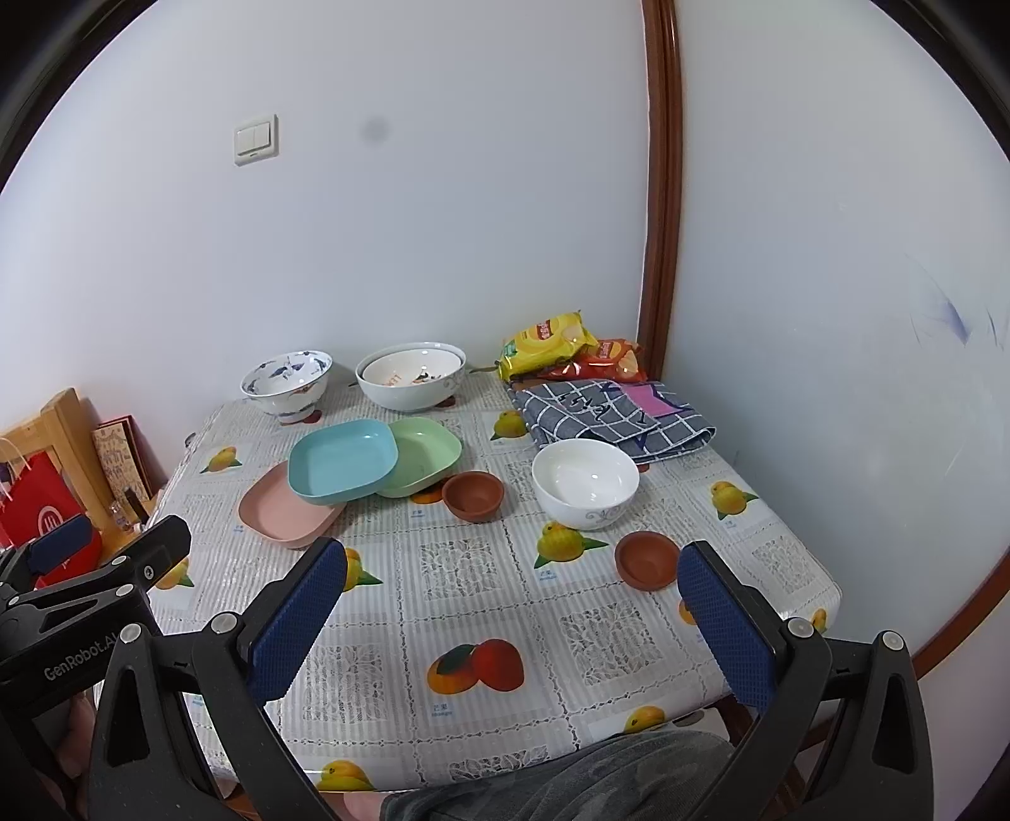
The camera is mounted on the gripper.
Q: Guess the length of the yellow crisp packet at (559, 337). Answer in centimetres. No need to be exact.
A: 17 cm
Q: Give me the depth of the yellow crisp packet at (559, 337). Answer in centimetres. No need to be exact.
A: 67 cm
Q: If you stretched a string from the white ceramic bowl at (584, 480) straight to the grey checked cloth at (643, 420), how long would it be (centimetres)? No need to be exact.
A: 17 cm
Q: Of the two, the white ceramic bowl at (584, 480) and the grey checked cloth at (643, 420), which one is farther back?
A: The grey checked cloth
